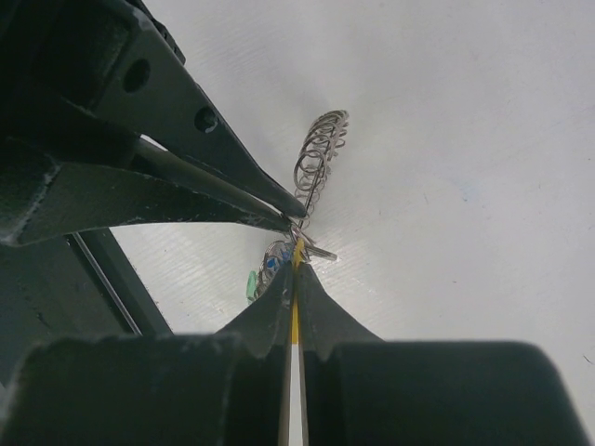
The distance from the camera to pixel (338, 193) comes out to 32.9 cm.
The z-distance from the camera to pixel (383, 144) is 32.3 cm.
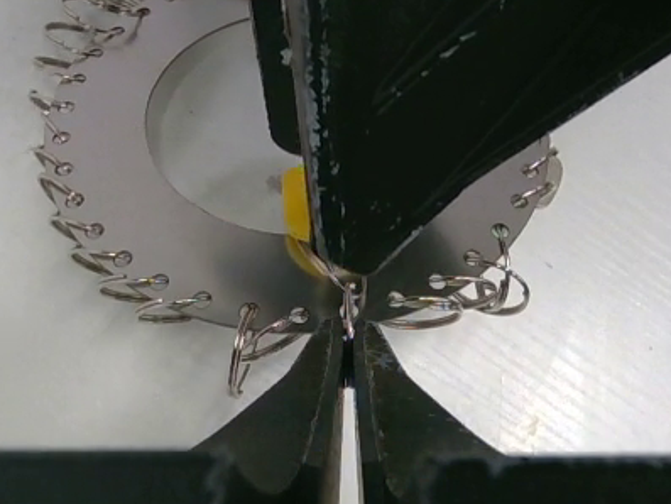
The distance from the camera to pixel (125, 477) comes out to 3.4 cm.
The z-distance from the camera to pixel (594, 126) is 22.6 cm.
